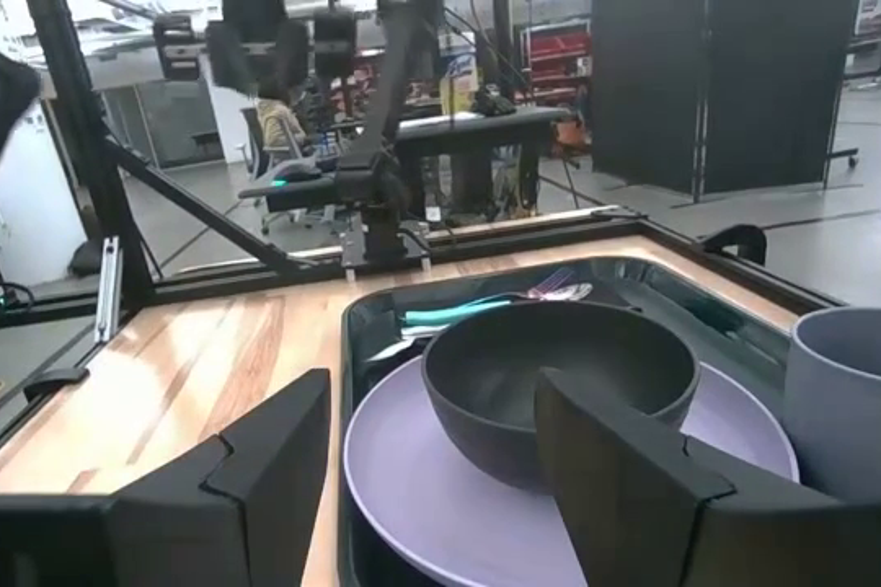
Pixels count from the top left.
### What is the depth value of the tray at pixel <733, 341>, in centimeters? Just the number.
44.7

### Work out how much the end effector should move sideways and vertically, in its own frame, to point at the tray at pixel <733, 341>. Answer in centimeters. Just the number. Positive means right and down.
(28.6, 13.7)

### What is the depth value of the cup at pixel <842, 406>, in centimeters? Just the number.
26.1

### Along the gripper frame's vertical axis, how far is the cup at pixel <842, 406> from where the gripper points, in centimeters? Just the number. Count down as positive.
8.7

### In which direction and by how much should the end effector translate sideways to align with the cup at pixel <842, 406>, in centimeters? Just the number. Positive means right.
21.7

